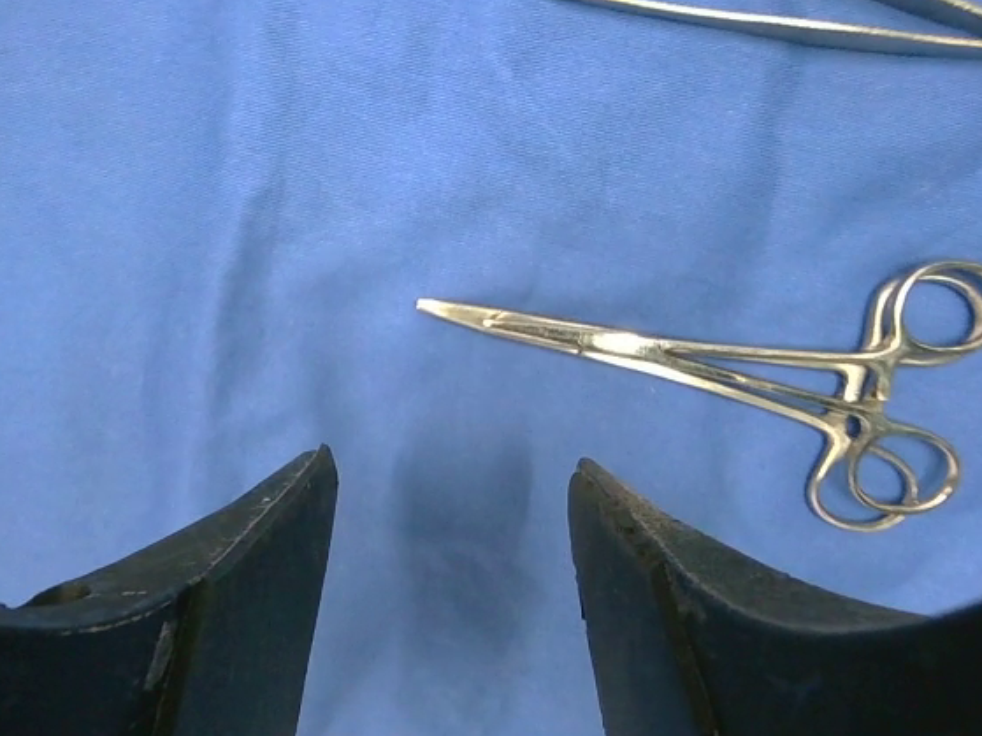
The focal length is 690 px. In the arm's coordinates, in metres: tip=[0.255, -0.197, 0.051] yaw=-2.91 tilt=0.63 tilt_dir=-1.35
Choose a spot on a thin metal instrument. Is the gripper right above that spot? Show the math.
Thin metal instrument: at (849, 417)
Going straight down, the gripper lands at: (449, 428)
Gap right in the picture ≈ 0.105 m
Gap up in the picture ≈ 0.004 m
Picture right, in the arm's axes = (cos(yaw), sin(yaw)) = (cos(-2.91), sin(-2.91)) = (-0.973, -0.230)
Picture up, in the arm's axes = (-sin(yaw), cos(yaw)) = (0.230, -0.973)
Move = gap right × picture right + gap up × picture up = 0.105 × (-0.973, -0.230) + 0.004 × (0.230, -0.973) = (-0.101, -0.028) m
Goal = tip + move = (0.255, -0.197) + (-0.101, -0.028) = (0.154, -0.225) m
Length of the move = √((-0.101)² + (-0.028)²) = 0.105 m
Lined up (within 0.02 m)? 0.105 ≥ 0.02, so no
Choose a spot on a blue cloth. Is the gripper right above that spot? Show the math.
Blue cloth: at (197, 178)
Going straight down, the gripper lands at: (449, 428)
Gap right in the picture ≈ -0.060 m
Gap up in the picture ≈ 0.063 m
Picture right, in the arm's axes = (cos(yaw), sin(yaw)) = (cos(-2.91), sin(-2.91)) = (-0.973, -0.230)
Picture up, in the arm's axes = (-sin(yaw), cos(yaw)) = (0.230, -0.973)
Move = gap right × picture right + gap up × picture up = -0.060 × (-0.973, -0.230) + 0.063 × (0.230, -0.973) = (0.073, -0.047) m
Goal = tip + move = (0.255, -0.197) + (0.073, -0.047) = (0.328, -0.244) m
Length of the move = √(0.073² + (-0.047)²) = 0.087 m
Lined up (within 0.02 m)? 0.087 ≥ 0.02, so no
